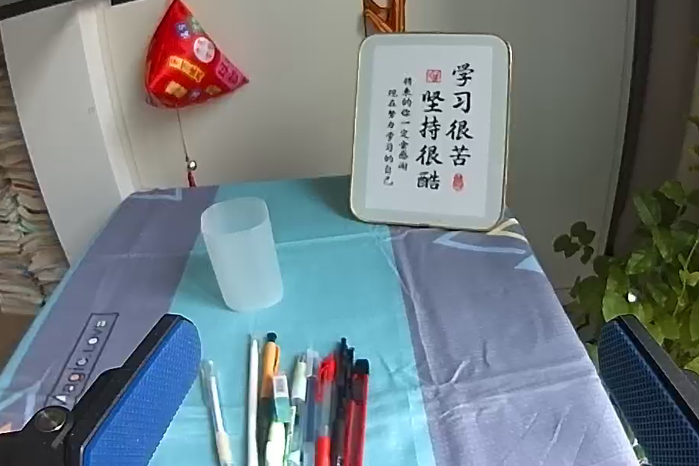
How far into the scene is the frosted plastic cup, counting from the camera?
about 43.8 cm
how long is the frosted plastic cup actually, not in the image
about 11.7 cm
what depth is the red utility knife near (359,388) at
about 35.6 cm
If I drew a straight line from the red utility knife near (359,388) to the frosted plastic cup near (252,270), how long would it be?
about 15.9 cm
